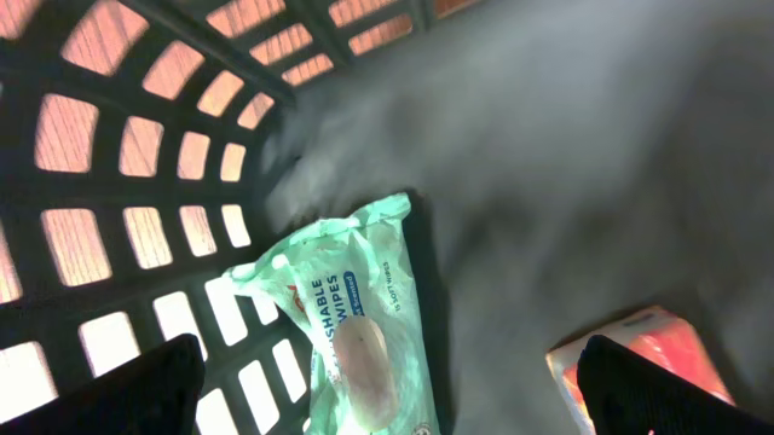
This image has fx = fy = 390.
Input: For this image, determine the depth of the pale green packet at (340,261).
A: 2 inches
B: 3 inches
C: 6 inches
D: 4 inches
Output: C: 6 inches
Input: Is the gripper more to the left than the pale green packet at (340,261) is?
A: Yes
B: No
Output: B: No
